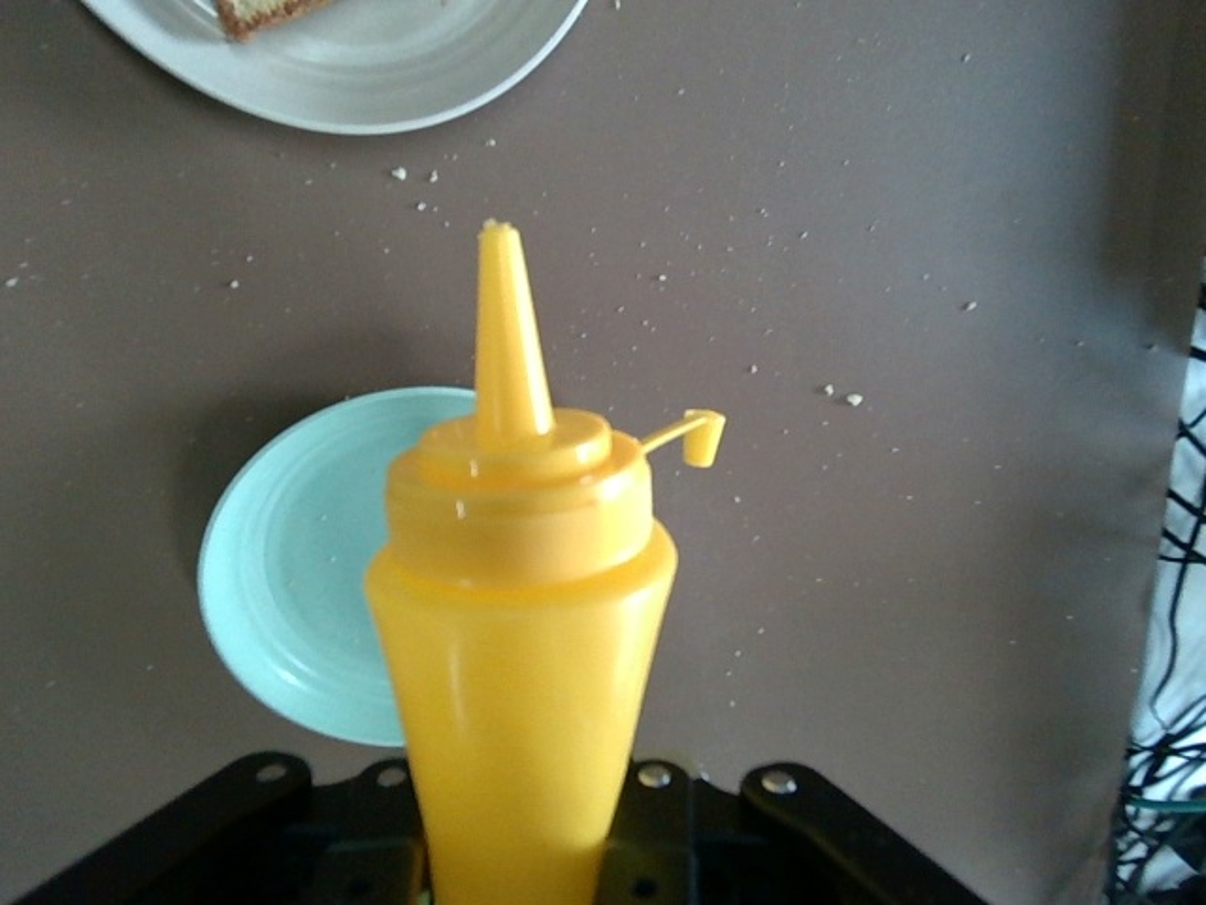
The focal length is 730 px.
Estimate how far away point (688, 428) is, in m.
0.363
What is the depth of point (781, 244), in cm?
34.4
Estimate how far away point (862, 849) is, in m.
0.097
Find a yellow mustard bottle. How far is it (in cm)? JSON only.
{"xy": [517, 583], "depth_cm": 8.9}
